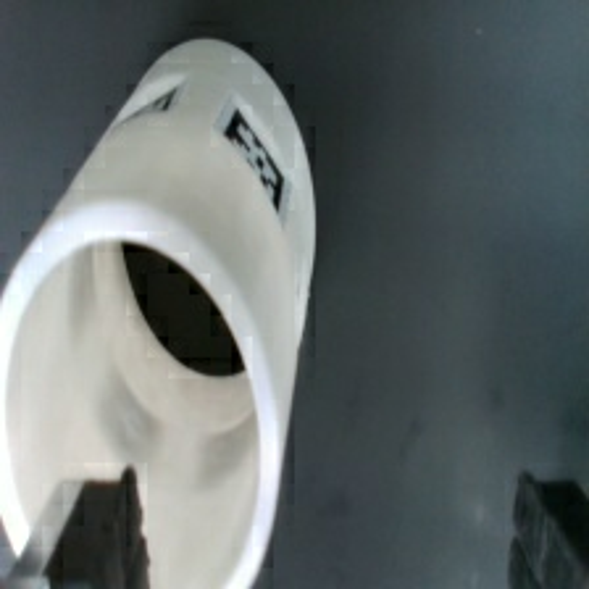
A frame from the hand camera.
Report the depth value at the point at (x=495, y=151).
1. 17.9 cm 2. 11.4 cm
1

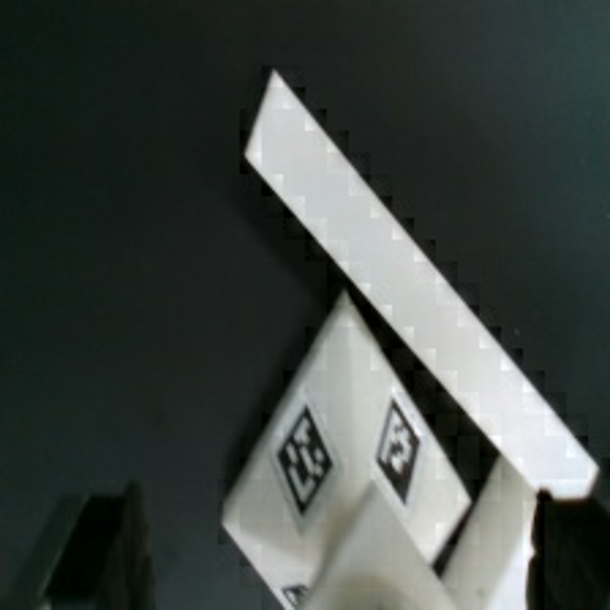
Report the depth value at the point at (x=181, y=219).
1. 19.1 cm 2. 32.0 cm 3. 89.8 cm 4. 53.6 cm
1

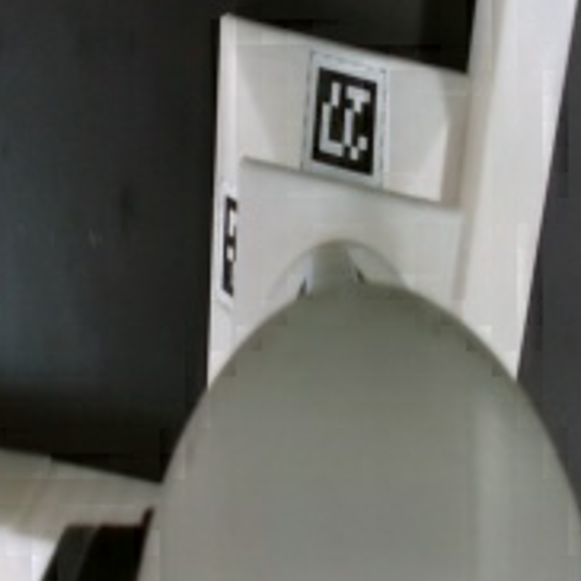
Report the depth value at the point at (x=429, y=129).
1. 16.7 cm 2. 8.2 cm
1

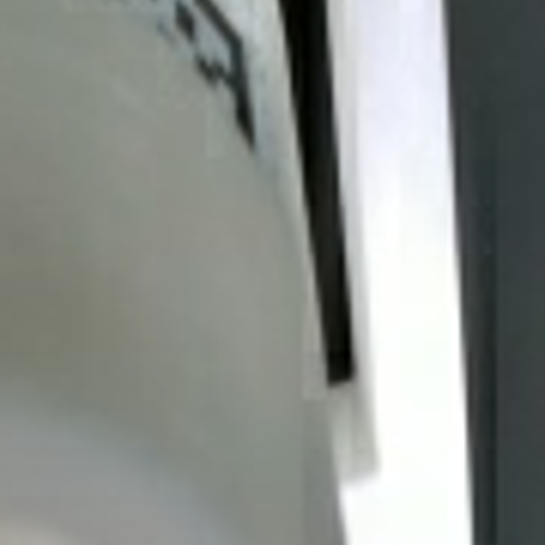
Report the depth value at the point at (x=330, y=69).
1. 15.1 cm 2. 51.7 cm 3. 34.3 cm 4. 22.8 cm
4

